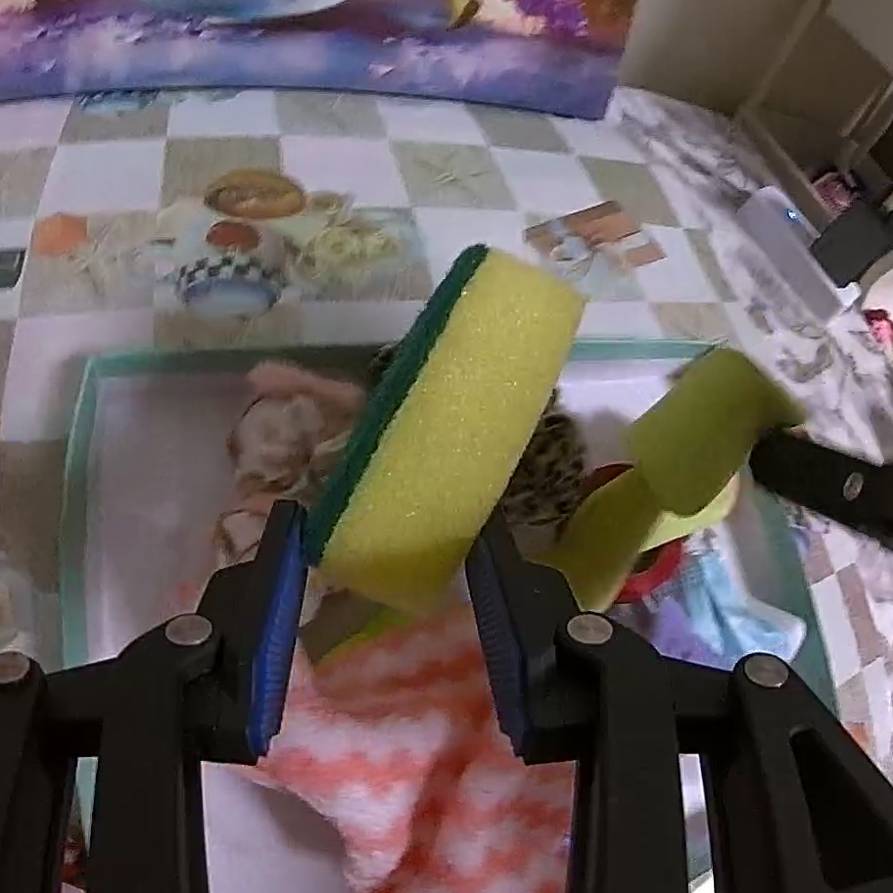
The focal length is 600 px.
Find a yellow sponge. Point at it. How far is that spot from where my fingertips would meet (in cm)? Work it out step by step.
Where the fingertips would meet: at (378, 520), depth ≈ 13.1 cm
Yellow sponge: at (445, 427), depth ≈ 11.0 cm
Ahead = object depth - fingertip depth = 11.0 - 13.1 = -2.1 cm
Right of the fingertips ≈ 1.2 cm
Down from the fingertips ≈ -2.3 cm
Total distance = √(ahead² + right² + down²) = √((-2.1)² + 1.2² + (-2.3)²) = 3.3 cm
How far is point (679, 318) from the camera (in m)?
0.323
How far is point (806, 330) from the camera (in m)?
0.353
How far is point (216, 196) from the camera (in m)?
0.297
